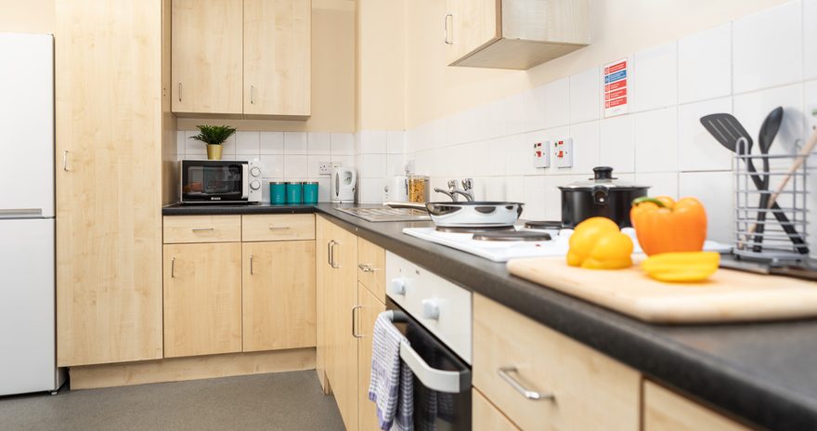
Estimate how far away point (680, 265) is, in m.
0.67
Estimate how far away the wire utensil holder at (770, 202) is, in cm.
98.0
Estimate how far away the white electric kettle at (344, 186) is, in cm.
349.8
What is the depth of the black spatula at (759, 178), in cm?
108.7
